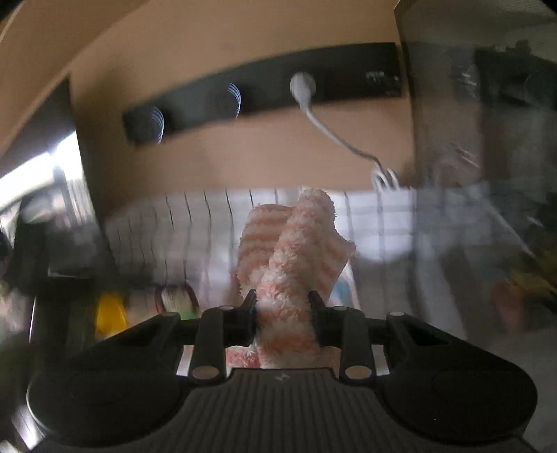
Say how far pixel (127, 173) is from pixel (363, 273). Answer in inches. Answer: roughly 21.1 inches
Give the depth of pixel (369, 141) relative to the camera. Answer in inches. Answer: roughly 14.7 inches
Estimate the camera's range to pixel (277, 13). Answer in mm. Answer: roughly 282 millimeters
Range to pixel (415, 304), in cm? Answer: roughly 36.0 centimeters
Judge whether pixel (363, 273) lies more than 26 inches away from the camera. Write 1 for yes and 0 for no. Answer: 0
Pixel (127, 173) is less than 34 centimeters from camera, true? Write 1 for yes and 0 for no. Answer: 0
